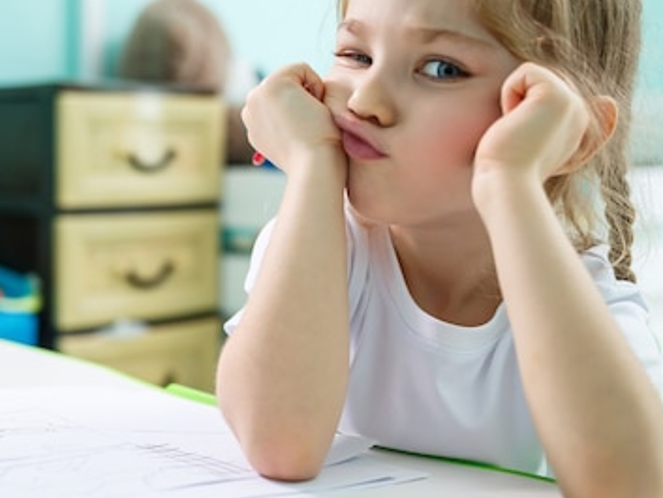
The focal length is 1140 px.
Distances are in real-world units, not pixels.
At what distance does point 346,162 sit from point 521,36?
0.44ft

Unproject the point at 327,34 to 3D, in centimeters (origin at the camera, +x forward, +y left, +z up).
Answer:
(88, 0, 17)

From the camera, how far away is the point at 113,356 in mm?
2092

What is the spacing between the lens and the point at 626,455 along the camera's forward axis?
559 millimetres

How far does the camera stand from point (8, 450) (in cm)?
59

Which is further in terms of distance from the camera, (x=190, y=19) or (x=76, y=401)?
(x=190, y=19)

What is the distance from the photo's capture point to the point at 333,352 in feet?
2.20

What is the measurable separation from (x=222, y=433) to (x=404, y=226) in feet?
0.68

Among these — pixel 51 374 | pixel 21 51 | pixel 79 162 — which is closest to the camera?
pixel 51 374

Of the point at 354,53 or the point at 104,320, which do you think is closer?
the point at 354,53

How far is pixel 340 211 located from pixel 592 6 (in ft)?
0.76

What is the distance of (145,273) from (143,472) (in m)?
1.60

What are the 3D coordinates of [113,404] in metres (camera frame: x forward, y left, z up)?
(0.74, 0.14, -0.10)

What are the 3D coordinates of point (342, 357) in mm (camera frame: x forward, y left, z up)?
(676, -6, -64)

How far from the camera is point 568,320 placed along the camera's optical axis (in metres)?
0.59

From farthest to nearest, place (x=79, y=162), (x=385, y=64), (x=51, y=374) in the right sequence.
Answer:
(x=79, y=162)
(x=51, y=374)
(x=385, y=64)

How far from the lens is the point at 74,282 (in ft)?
6.59

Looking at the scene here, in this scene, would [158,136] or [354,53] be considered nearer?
[354,53]

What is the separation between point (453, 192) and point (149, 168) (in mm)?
1436

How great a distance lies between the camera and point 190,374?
227 centimetres

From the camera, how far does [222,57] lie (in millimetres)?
2472

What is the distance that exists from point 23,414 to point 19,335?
1.28 metres

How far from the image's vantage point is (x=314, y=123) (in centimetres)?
73
